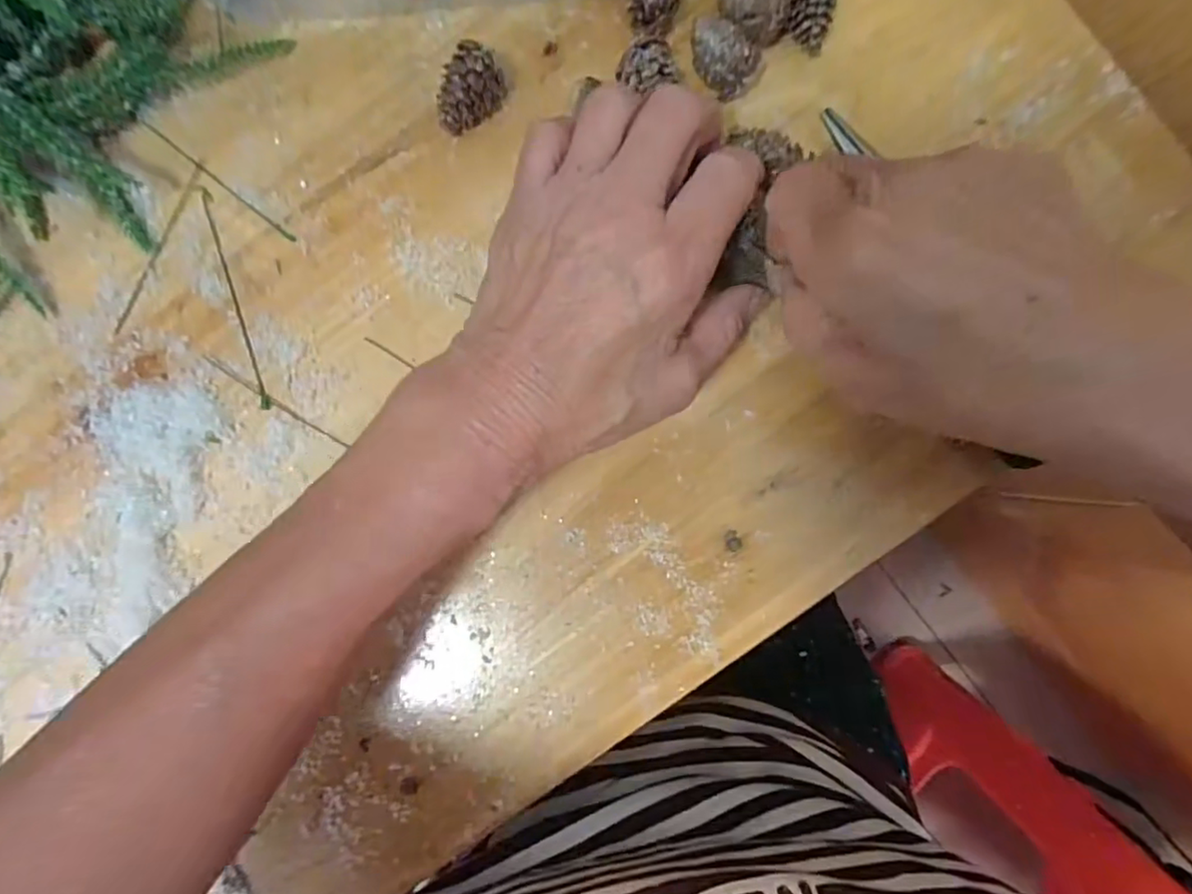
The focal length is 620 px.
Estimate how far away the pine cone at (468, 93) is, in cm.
25.8
